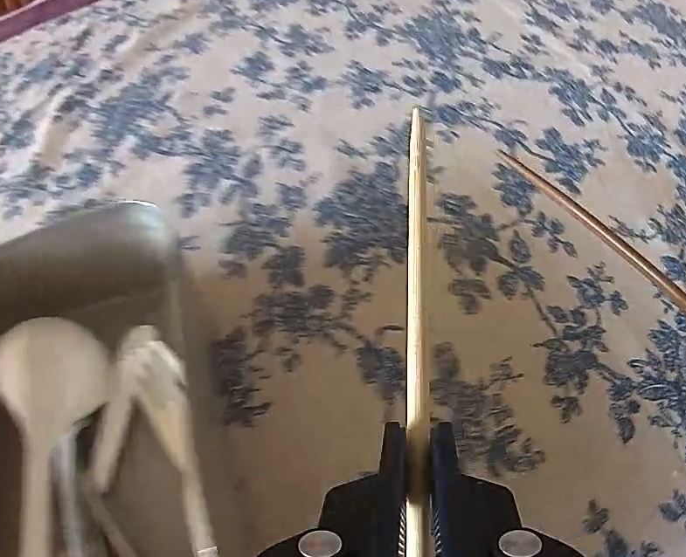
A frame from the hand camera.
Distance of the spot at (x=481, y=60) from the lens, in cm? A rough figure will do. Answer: 34 cm, roughly.
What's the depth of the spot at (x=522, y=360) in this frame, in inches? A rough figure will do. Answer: Roughly 8 in.
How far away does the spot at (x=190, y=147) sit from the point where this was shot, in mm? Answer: Close to 307 mm.
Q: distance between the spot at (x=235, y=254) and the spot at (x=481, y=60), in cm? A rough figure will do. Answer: Roughly 22 cm.
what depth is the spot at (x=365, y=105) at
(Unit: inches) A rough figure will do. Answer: I'd estimate 12 in.
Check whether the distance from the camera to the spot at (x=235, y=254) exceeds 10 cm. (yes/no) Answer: Yes
